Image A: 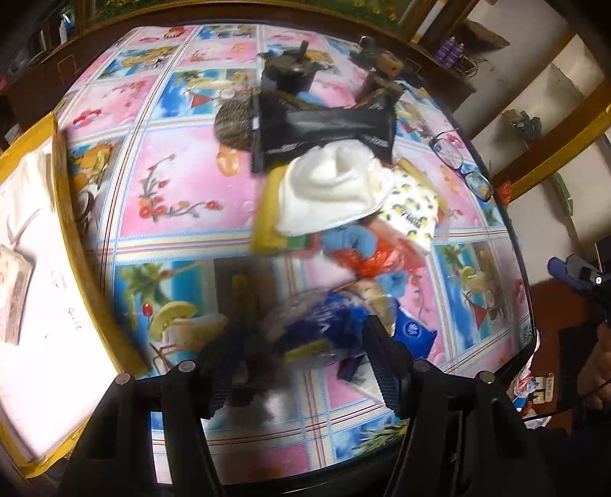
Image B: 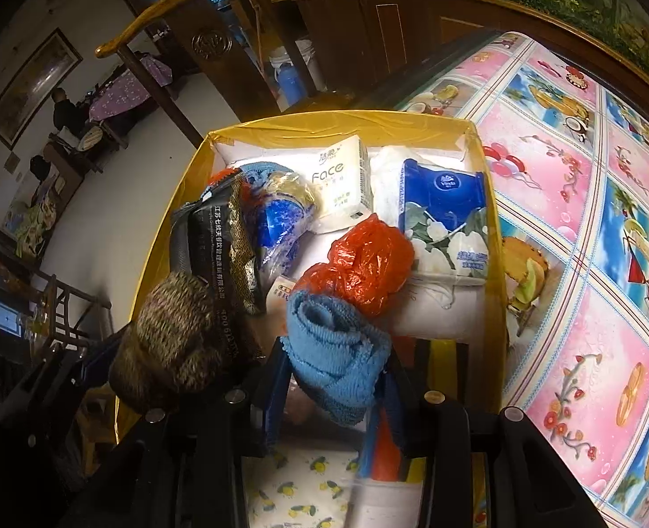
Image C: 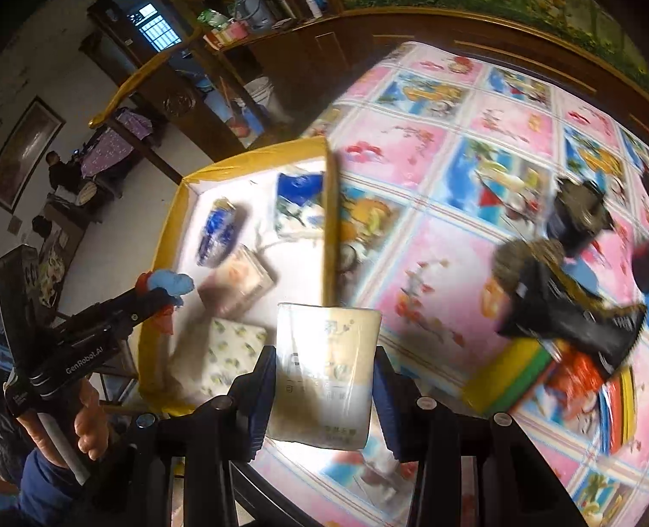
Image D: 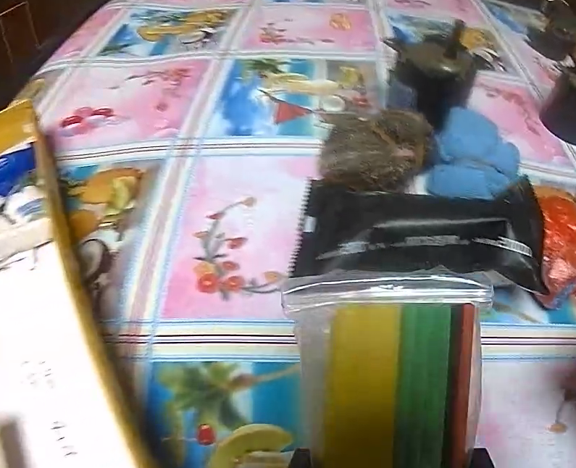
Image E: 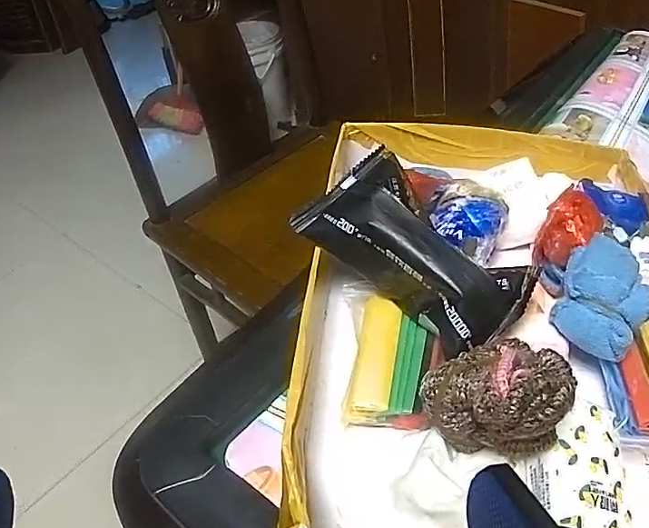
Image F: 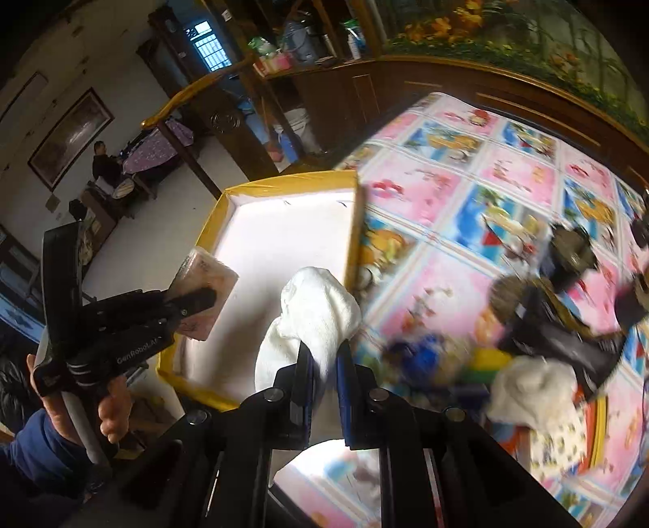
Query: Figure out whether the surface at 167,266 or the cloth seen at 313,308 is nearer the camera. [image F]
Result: cloth seen at 313,308
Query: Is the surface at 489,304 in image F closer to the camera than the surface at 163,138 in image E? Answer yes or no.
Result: Yes
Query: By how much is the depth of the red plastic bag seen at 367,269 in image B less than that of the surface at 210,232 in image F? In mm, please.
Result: 251
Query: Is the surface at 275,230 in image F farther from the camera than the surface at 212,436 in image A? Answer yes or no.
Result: Yes
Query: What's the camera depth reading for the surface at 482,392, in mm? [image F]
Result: 163
